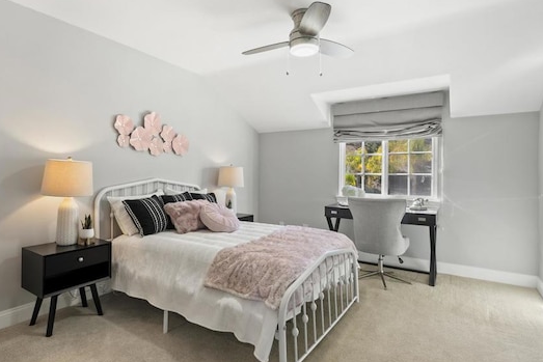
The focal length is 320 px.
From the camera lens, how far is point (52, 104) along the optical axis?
2.71 meters

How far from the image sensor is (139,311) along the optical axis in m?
2.84

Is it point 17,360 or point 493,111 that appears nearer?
point 17,360

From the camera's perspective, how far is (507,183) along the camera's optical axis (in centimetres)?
385

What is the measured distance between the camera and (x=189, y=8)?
2574mm

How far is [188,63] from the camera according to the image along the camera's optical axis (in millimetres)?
3836

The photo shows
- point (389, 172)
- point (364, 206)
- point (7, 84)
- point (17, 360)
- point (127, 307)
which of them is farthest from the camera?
point (389, 172)

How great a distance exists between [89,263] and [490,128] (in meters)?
4.49

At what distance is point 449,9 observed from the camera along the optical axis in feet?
8.62

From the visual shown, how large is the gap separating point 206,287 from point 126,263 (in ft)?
3.22

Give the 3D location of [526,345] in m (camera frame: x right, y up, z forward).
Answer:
(1.86, -1.20, 2.47)

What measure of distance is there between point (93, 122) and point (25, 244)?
124 centimetres

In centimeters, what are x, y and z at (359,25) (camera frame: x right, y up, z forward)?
(78, 140, 288)

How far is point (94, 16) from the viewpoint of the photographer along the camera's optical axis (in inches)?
106

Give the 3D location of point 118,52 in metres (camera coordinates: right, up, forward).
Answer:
(-1.60, 1.34, 3.22)

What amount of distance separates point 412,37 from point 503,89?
127cm

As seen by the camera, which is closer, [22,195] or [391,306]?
[22,195]

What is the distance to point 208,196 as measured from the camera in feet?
12.6

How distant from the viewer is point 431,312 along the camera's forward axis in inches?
118

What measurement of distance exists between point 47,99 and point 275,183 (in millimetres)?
3492

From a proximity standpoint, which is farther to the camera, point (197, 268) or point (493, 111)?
point (493, 111)

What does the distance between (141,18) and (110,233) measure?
2091mm

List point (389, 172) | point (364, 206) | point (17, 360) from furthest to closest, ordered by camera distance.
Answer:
point (389, 172)
point (364, 206)
point (17, 360)
